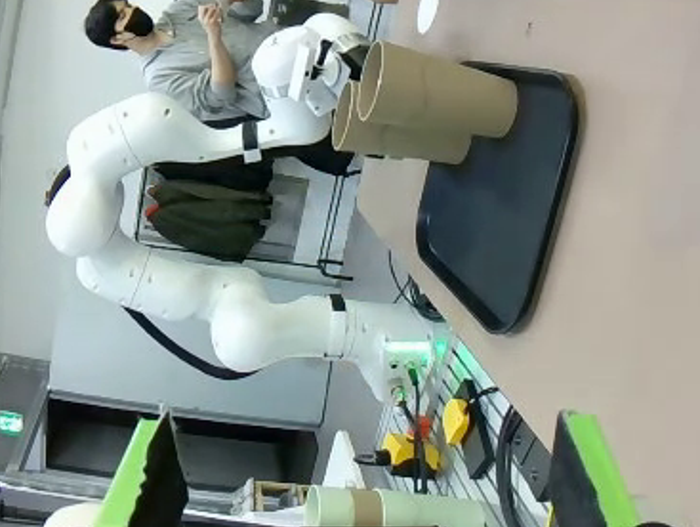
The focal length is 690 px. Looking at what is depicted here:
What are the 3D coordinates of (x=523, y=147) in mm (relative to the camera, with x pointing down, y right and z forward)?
(-117, 177, 686)

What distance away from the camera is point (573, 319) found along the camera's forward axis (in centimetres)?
56.7

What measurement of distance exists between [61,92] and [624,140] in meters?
4.341

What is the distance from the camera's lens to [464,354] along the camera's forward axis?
1.101 m

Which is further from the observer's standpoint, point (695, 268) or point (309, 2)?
point (309, 2)

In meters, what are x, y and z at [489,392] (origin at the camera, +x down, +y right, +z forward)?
(0.191, 0.205, 0.998)

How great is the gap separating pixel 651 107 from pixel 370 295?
145.19 inches

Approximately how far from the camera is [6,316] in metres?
4.573

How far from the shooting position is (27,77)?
13.463 ft

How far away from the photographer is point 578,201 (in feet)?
1.908

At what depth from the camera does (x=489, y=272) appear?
0.733m

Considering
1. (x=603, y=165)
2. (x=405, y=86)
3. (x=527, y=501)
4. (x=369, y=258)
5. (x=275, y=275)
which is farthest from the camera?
(x=275, y=275)

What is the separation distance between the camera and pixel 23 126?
4203 millimetres

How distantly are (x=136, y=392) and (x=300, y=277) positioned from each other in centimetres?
143.6

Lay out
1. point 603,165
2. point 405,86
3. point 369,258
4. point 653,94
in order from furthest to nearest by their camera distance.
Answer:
point 369,258
point 405,86
point 603,165
point 653,94

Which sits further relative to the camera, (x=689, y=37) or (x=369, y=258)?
(x=369, y=258)

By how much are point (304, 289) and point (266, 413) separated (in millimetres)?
969

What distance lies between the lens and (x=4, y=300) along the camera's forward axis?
454.0 cm

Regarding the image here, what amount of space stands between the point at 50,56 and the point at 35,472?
9.603 ft

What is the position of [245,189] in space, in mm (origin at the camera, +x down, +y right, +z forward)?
(-475, -682, 4452)

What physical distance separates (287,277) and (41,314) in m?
1.803

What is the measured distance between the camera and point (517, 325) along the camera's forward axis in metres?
0.657
